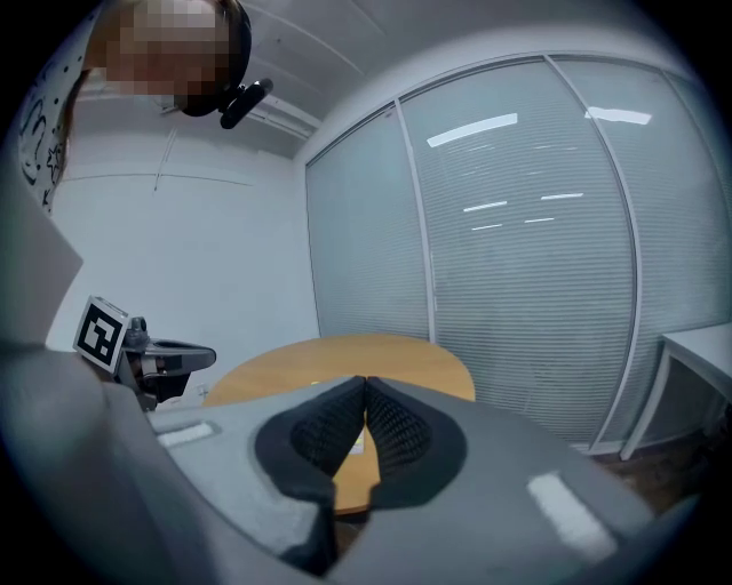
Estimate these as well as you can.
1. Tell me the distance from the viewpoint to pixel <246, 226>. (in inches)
Roughly 53.3 inches
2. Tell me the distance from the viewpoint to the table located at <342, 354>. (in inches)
Roughly 31.7 inches
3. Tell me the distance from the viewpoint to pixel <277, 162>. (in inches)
Roughly 62.1 inches
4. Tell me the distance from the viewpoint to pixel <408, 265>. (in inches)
Roughly 40.1 inches
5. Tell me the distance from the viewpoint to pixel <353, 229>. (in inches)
Roughly 49.3 inches
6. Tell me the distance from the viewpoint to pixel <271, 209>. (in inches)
Roughly 60.6 inches
